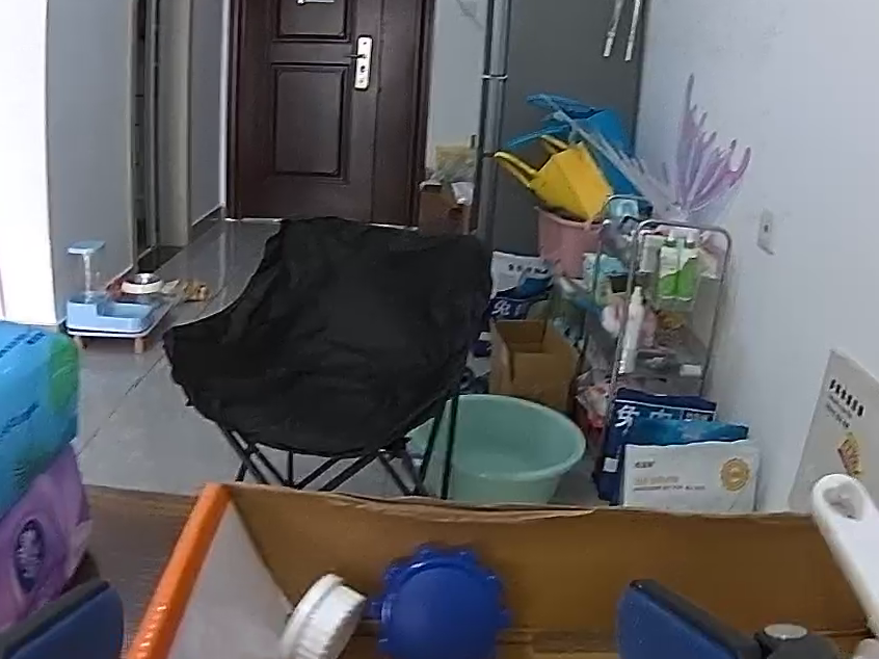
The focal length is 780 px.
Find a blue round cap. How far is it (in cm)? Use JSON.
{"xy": [436, 610], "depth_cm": 28.1}
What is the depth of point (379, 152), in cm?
434.2
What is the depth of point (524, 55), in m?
2.54
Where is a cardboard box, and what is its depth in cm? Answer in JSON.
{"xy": [534, 362], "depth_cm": 204.1}
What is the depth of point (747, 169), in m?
1.63
